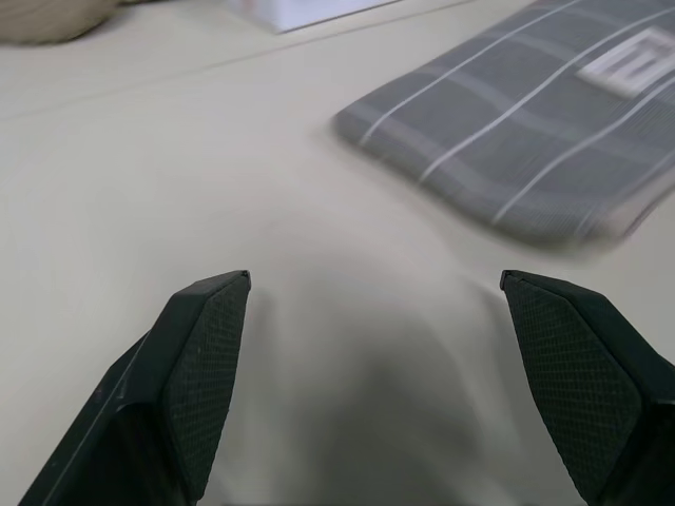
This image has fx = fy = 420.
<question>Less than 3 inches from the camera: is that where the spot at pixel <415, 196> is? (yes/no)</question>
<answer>no</answer>
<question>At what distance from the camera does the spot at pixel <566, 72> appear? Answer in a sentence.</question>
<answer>It's 8 inches away.</answer>
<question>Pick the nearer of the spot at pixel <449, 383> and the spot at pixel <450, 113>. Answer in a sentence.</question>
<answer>The closer one is the spot at pixel <449, 383>.</answer>
